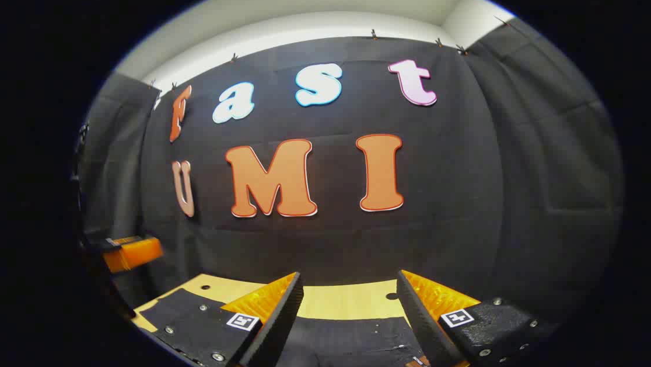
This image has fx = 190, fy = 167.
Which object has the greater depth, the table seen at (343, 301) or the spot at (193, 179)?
the spot at (193, 179)
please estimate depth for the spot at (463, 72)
21.4 inches
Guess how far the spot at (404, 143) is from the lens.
25.3 inches
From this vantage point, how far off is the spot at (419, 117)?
24.8 inches
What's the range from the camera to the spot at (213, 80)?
26.1 inches
